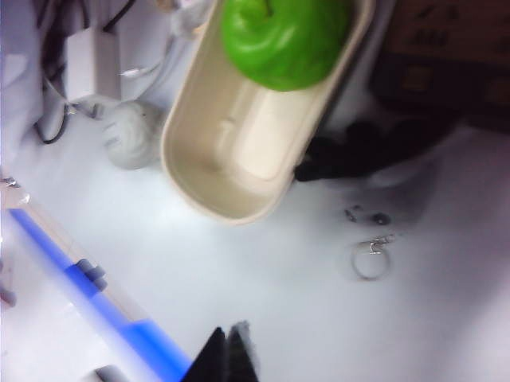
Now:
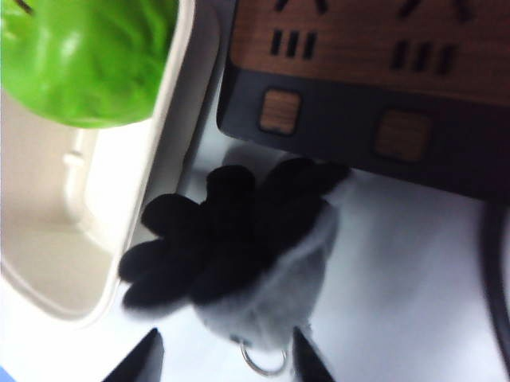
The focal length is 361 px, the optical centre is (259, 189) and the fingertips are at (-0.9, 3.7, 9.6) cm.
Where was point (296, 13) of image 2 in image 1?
[435, 19]
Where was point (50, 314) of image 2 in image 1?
[220, 215]
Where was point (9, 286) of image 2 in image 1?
[189, 198]
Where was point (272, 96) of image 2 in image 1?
[412, 70]
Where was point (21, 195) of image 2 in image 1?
[188, 143]
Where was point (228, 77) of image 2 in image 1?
[381, 59]
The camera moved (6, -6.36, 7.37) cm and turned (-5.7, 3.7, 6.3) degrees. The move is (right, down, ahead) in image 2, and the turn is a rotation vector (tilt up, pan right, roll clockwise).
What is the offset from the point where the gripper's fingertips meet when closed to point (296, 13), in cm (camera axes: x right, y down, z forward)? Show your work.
Same point in image 1: (435, 19)
Lens distortion: small
With the camera's turn undone = (435, 19) rotated by (5.7, -3.7, -6.3) degrees = (394, -40)
Disparity in x = 394 - 296 = 98 px
Pixels from centre = 394 - 259 = 135 px
Depth = (focal length · move right - pixels from centre · move ahead) / disparity = (361 · 6 - 135 · 7.37) / 98 = (2166 - 994.95) / 98 = 1171.05 / 98 = 11.9 cm
Right of the camera = (x - centre x) · depth / focal length = (296 - 259) · 11.9 / 361 = 1.2 cm
Down from the camera = (y - centre y) · depth / focal length = (13 - 189) · 11.9 / 361 = -5.8 cm
Offset = (right, down, depth) - fingertips = (1.2, -5.8, 11.9) - (-0.9, 3.7, 9.6) = (2.1, -9.5, 2.3) cm
Would closing now pinch that exact spot? no
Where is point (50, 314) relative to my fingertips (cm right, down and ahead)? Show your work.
Same point in image 1: (220, 215)
Lens distortion: small
With the camera's turn undone = (220, 215) rotated by (5.7, -3.7, -6.3) degrees = (198, 185)
Disparity in x = 198 - 50 = 148 px
Pixels from centre = 198 - 259 = -61 px
Depth = (focal length · move right - pixels from centre · move ahead) / disparity = (361 · 6 - (-61) · 7.37) / 148 = (2166 - (-449.57)) / 148 = 2615.57 / 148 = 17.7 cm
Right of the camera = (x - centre x) · depth / focal length = (50 - 259) · 17.7 / 361 = -10.2 cm
Down from the camera = (y - centre y) · depth / focal length = (314 - 189) · 17.7 / 361 = 6.1 cm
Offset = (right, down, depth) - fingertips = (-10.2, 6.1, 17.7) - (-0.9, 3.7, 9.6) = (-9.3, 2.4, 8.1) cm
Would closing now pinch that exact spot? no
